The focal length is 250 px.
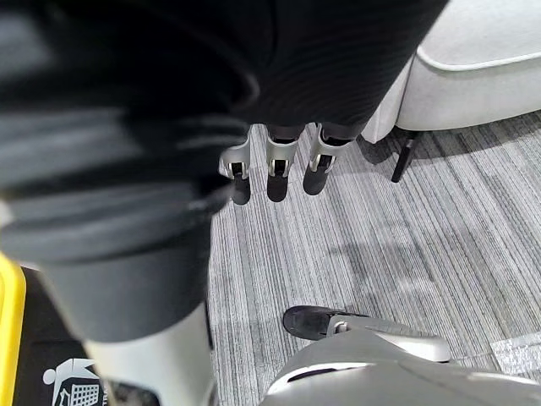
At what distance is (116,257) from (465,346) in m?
0.632

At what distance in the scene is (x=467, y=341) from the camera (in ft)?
1.559

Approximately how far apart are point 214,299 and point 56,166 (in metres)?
0.629

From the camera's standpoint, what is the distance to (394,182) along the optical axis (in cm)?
61.6

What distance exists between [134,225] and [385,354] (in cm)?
14.2

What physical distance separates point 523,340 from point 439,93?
0.466m

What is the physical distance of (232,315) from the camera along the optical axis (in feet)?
1.974

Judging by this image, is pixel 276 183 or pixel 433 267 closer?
pixel 276 183

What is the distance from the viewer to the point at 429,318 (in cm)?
50.3

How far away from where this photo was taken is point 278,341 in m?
0.554

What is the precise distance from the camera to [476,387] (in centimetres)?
11.0

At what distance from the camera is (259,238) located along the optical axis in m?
0.654

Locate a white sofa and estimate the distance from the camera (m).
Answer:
(482, 68), 0.306 m

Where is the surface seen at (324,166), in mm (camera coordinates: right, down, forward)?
(38, -29, 159)

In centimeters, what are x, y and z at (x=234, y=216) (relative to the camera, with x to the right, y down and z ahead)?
(-7.7, 0.7, 70.0)

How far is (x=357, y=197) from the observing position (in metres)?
0.626

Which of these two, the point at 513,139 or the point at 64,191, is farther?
the point at 513,139

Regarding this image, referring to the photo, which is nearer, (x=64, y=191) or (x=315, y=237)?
(x=64, y=191)
